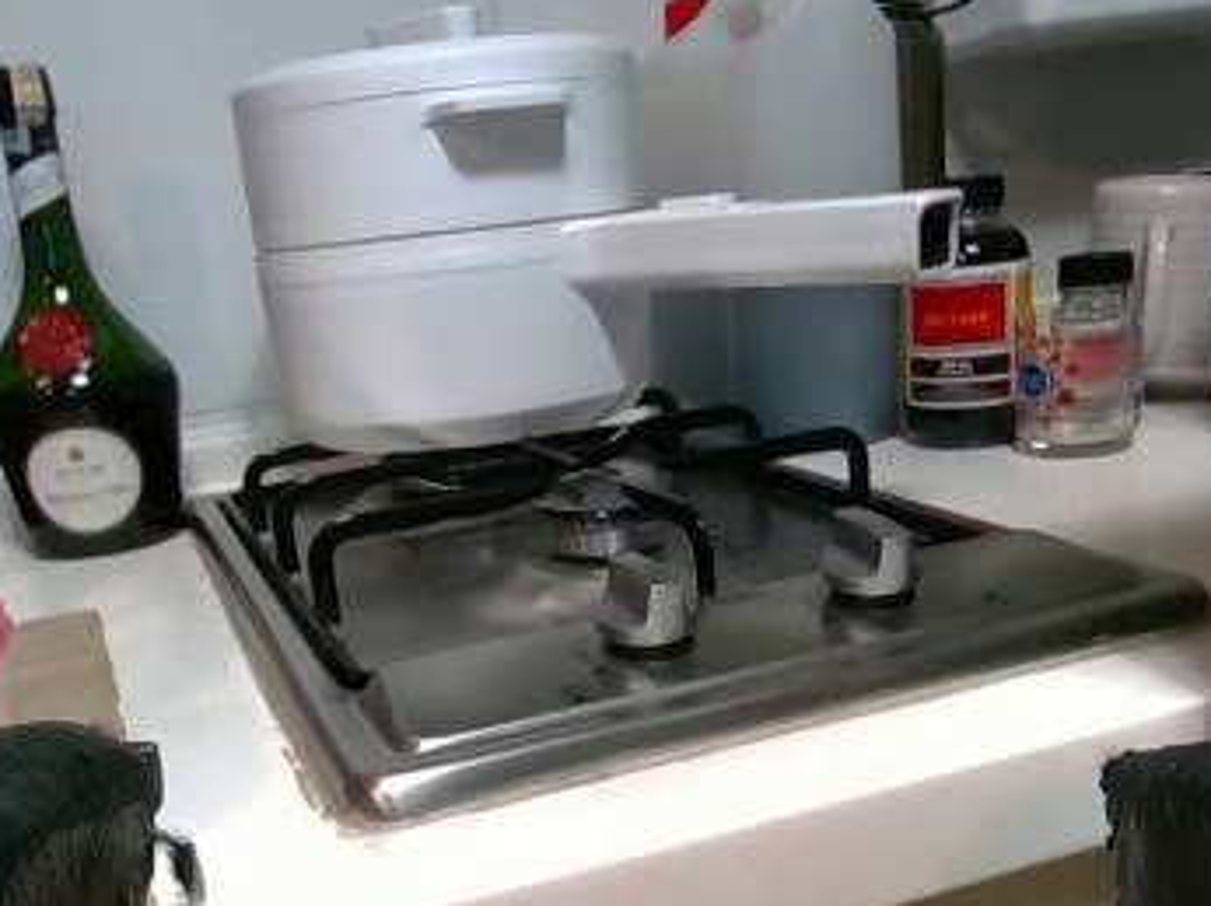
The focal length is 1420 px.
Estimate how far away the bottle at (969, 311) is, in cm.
69.9
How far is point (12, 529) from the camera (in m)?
0.79
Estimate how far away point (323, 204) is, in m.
0.61
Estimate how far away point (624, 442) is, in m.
0.68
